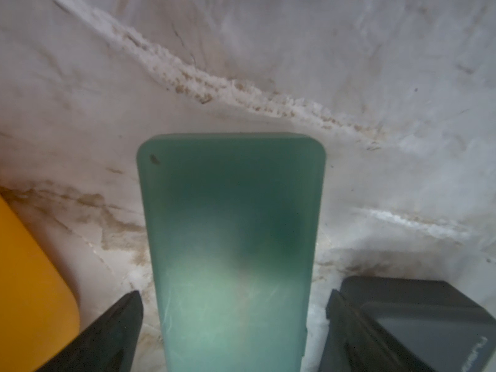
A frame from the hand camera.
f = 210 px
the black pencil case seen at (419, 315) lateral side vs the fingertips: right
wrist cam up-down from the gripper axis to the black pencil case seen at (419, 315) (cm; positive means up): -0.9
